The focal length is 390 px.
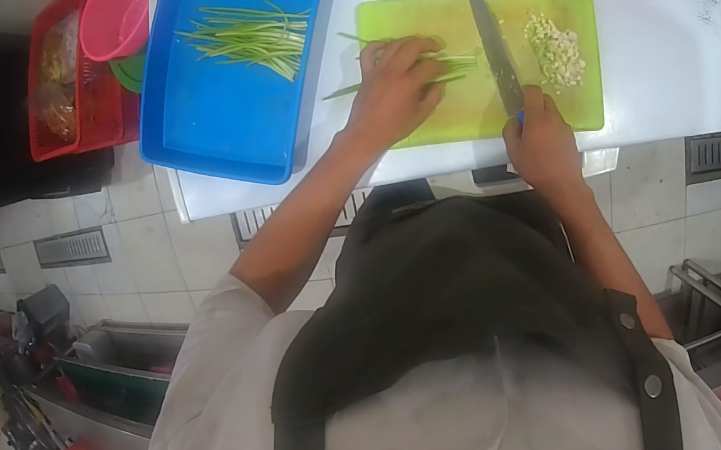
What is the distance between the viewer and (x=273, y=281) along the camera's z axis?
0.425 m

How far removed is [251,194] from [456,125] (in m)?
0.311

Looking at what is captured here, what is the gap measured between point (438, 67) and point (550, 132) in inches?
5.93

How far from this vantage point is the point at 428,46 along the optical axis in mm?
422

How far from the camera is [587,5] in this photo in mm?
397

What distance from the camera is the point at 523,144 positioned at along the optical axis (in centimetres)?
40.2

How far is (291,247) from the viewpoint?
1.382ft

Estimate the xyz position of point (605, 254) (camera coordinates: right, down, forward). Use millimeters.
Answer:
(259, 37, 351)

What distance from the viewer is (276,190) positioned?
549 mm

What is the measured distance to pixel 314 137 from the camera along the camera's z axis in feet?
1.759

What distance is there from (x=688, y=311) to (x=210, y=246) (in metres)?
2.324

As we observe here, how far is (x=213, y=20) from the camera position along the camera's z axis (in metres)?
0.501

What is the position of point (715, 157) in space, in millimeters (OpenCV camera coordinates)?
(1650, -299, 1216)

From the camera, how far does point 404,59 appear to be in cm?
40.0

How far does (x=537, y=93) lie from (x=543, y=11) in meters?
0.133

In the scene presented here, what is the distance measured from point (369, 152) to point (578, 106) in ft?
0.957

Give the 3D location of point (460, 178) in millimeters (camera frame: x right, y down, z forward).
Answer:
(142, -66, 530)

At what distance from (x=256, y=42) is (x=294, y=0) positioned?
8.0cm
